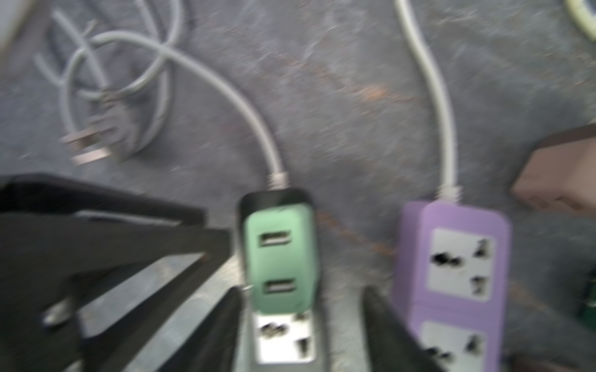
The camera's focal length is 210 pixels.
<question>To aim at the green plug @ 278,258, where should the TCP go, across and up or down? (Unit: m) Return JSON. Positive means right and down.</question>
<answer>{"right_m": -0.008, "down_m": -0.021}</answer>
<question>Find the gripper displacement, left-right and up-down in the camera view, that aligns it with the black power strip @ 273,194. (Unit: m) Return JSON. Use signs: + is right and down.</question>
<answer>{"right_m": -0.016, "down_m": -0.018}</answer>
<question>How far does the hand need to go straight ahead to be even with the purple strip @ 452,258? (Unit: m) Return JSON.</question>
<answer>{"result_m": 0.026}</answer>
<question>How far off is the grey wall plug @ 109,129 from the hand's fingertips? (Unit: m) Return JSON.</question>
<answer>{"result_m": 0.169}</answer>
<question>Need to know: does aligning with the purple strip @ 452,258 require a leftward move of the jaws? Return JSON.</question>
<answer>{"result": false}</answer>
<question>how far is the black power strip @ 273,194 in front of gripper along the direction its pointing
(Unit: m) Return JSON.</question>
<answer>{"result_m": 0.056}</answer>
